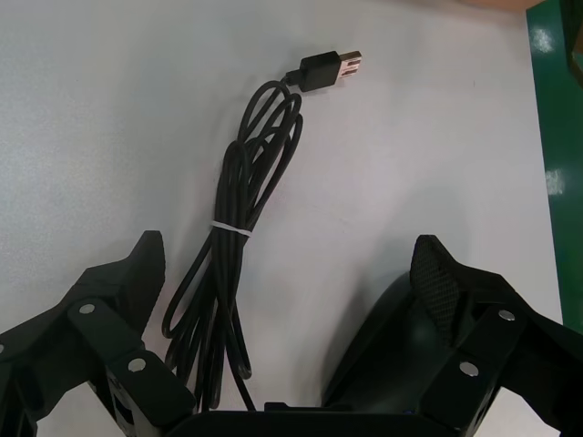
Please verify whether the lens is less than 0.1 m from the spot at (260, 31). No.
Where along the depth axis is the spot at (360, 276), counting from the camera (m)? Close to 0.219 m.
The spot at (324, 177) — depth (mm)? I'd estimate 215 mm.
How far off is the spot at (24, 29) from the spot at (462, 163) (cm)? My estimate is 24.2 cm.
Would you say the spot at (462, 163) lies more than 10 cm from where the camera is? Yes.
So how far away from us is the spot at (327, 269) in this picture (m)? Estimated at 0.212 m.
